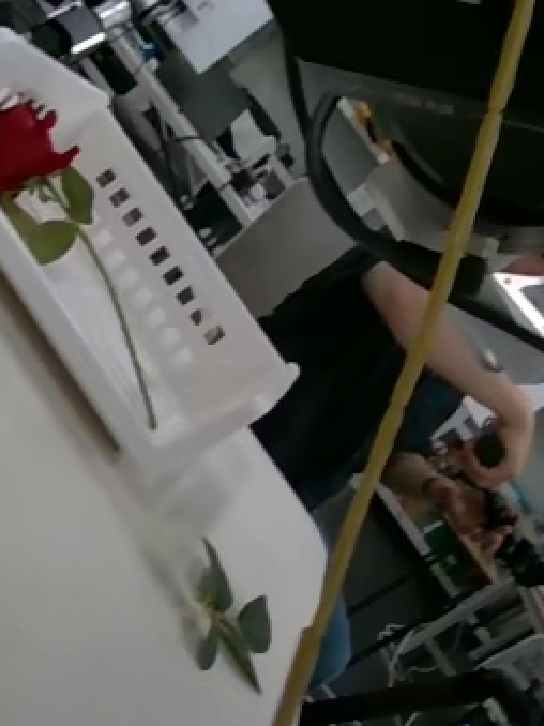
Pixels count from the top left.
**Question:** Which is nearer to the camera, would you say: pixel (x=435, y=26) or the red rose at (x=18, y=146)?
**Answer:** pixel (x=435, y=26)

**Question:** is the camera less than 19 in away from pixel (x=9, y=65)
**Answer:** no

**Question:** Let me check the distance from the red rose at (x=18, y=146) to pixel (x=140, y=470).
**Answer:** 11.5 in

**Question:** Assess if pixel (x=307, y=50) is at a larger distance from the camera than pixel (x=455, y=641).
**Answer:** no

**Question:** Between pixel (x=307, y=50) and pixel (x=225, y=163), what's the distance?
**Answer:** 117.2 in

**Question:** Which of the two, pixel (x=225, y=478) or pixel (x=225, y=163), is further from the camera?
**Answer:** pixel (x=225, y=163)

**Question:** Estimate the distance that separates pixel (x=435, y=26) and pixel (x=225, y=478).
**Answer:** 27.8 in

